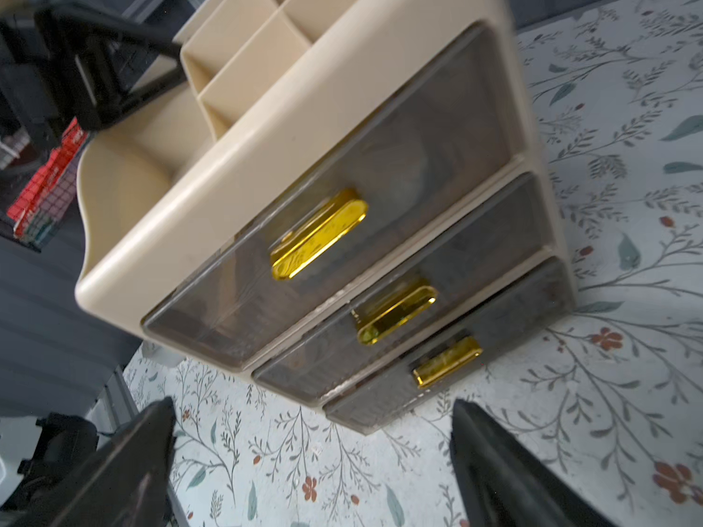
Looking at the image, does the beige organizer seen at (346, 129) sit to the right of the end effector? Write 1 for yes and 0 for no.
=> 1
Tool tip moves 2in along its heading. Still short of the drawer seen at (535, 300) afterwards? Write 1 for yes and 0 for no.
=> 1
how much further does the gripper need to advance to be level with the beige organizer seen at (346, 129)
=> Estimated 2.3in.
Which direction and how far sideways to align the fingertips with the drawer seen at (535, 300)?
=> It's 5.6in right.
